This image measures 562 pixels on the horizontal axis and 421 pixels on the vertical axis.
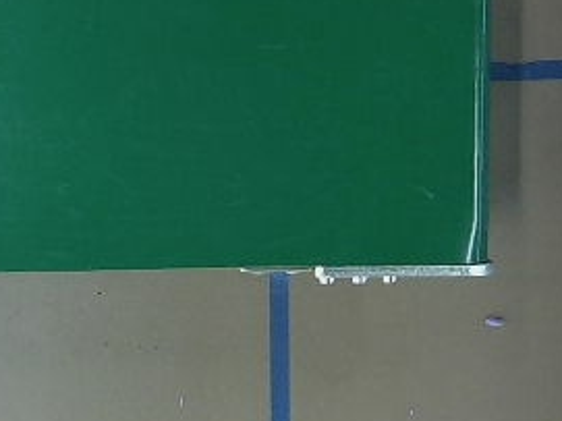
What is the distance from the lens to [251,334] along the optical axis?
0.501m

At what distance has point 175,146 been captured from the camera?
41.4 cm

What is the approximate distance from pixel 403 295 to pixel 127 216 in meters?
0.164

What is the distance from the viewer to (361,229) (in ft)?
1.396

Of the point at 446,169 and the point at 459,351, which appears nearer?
the point at 446,169

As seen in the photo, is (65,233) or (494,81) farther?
(494,81)

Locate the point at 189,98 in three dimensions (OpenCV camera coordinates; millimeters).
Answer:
(-40, -49, 412)

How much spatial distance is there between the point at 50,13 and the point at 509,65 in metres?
0.235

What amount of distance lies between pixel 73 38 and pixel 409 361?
244mm

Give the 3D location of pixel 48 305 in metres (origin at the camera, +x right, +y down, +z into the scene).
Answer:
(-0.118, 0.048, 0.488)

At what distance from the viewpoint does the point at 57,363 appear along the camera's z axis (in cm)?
49.3

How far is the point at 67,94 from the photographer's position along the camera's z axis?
407 mm

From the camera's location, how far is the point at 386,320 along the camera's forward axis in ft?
1.665

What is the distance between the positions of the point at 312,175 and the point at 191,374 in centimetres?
14.1

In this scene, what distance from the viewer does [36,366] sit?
0.492 m

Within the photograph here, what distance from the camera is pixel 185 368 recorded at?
1.641ft

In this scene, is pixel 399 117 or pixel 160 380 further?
pixel 160 380

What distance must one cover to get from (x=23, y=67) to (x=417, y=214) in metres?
0.183

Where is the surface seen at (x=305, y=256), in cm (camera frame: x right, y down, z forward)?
(1.1, 2.0, 42.5)

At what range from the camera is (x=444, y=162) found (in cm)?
42.6

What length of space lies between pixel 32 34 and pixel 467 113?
19.2 cm
